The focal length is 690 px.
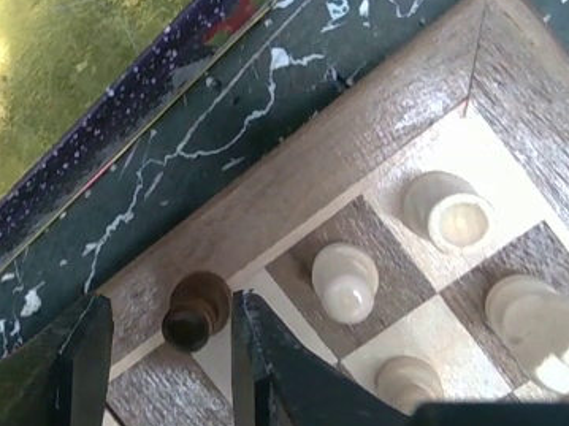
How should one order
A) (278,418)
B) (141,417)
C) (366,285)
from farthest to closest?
(141,417) → (366,285) → (278,418)

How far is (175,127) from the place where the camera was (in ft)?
0.641

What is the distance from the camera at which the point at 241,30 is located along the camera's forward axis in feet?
0.602

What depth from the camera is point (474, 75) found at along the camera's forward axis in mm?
165

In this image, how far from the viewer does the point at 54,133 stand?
192mm

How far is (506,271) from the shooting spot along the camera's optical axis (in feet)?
0.558

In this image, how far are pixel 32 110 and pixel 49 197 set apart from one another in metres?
0.037

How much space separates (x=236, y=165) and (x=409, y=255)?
5.5cm

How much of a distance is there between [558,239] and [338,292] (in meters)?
0.053

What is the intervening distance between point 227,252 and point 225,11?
59mm

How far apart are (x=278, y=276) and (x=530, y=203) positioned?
62mm

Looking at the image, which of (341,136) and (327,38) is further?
(327,38)

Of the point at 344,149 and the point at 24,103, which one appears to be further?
the point at 24,103

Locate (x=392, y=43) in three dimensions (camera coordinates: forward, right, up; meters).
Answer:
(0.189, 0.028, 0.045)

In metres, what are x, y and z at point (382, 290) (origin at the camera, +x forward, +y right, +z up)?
(0.173, 0.024, -0.019)

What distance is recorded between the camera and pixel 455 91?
0.165 m

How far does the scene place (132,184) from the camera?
199 millimetres

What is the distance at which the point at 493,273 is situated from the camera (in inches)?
6.70

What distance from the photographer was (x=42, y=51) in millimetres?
189

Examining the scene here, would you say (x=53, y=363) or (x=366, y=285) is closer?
(x=53, y=363)

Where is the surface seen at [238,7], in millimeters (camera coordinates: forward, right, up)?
(155, -11, 46)

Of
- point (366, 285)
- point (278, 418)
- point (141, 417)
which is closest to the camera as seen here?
point (278, 418)

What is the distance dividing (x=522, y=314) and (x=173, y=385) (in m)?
0.088
